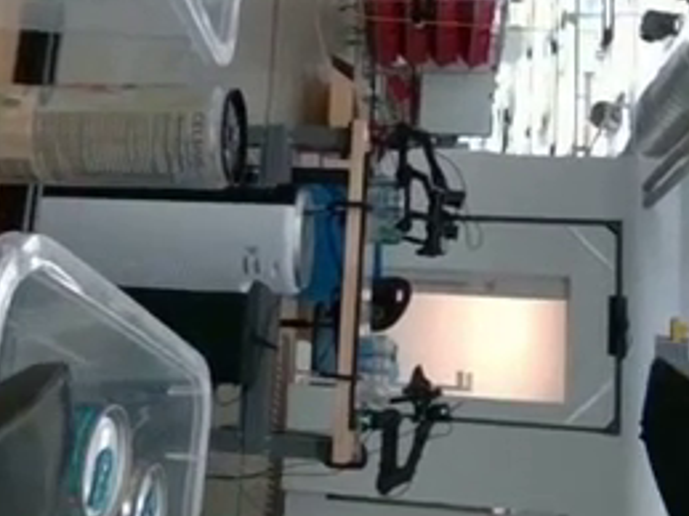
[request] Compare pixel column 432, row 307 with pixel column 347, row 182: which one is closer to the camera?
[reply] Pixel column 347, row 182
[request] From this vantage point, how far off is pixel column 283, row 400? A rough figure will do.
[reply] Approximately 11 ft
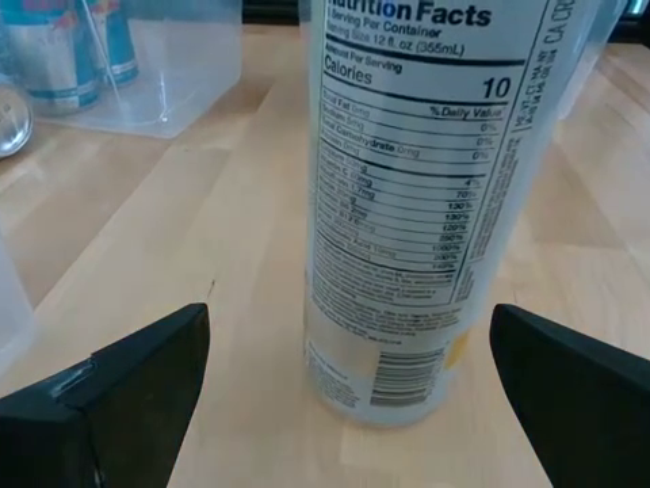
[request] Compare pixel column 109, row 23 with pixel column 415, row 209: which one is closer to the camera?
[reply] Pixel column 415, row 209
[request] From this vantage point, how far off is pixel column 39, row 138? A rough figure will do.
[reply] Approximately 1 ft
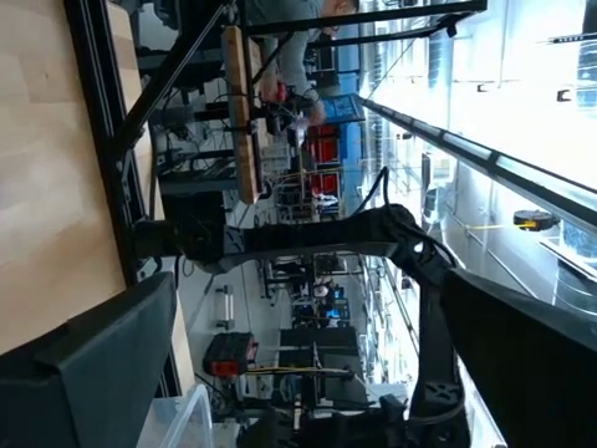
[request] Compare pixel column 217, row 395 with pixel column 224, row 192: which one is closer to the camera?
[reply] Pixel column 224, row 192
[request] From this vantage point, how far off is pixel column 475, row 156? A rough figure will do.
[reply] Approximately 11 ft
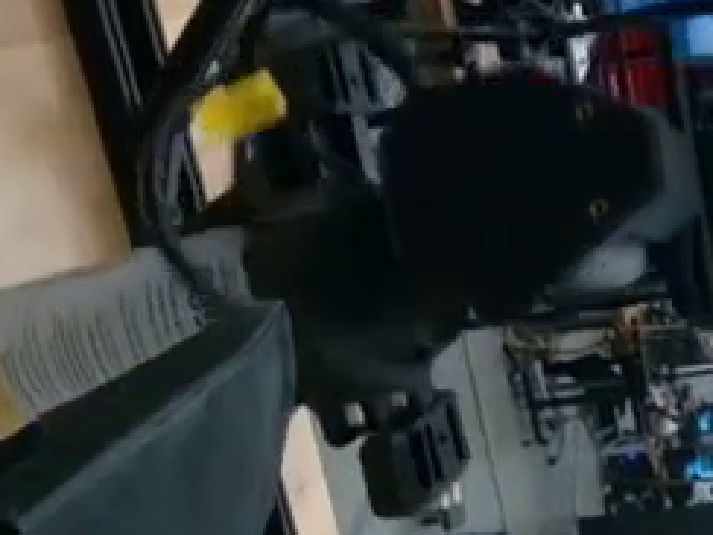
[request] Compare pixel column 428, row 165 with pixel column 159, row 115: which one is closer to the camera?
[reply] Pixel column 428, row 165
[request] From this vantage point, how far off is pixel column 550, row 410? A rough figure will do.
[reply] Approximately 16 ft
